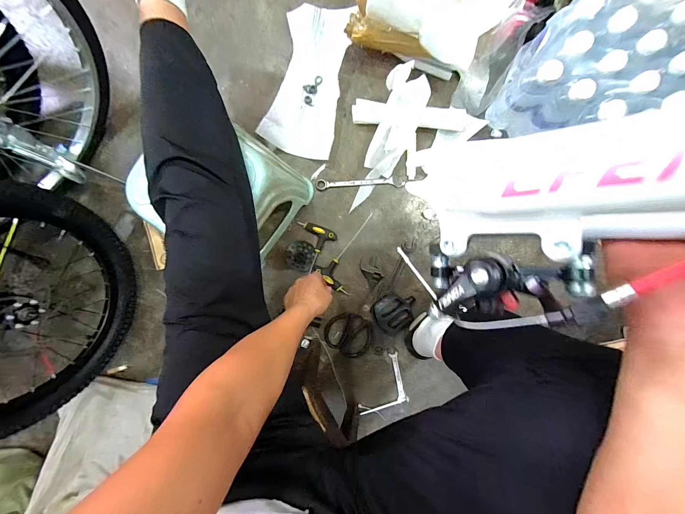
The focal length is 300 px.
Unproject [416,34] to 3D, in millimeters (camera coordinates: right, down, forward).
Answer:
(149, -444, 597)

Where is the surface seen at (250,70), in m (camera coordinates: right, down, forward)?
(-0.224, -0.454, 0.726)

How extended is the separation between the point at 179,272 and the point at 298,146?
44.3cm

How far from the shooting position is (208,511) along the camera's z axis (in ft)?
0.706

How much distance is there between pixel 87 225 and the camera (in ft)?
2.036

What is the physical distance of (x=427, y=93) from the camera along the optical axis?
0.634m

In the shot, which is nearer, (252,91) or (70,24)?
(70,24)

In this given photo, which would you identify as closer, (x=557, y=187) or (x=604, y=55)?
(x=557, y=187)

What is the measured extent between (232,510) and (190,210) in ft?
1.169

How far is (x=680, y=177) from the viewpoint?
0.099 metres

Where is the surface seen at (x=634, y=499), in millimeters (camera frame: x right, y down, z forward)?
(186, 155, 191)

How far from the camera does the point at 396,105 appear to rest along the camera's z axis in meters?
0.625

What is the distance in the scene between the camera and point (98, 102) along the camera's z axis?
0.668 metres

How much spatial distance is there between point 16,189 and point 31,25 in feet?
1.814

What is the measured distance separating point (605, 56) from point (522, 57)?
0.552 feet

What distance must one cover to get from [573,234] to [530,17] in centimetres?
79.1

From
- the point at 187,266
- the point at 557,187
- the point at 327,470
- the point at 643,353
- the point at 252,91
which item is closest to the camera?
the point at 557,187

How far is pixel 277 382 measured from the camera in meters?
0.363

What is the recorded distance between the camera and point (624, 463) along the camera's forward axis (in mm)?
196

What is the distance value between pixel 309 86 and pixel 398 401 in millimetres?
800

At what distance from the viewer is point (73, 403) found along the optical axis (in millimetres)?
711

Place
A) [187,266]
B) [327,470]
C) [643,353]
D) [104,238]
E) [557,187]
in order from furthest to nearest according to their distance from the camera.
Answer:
[104,238] > [187,266] > [327,470] > [643,353] > [557,187]
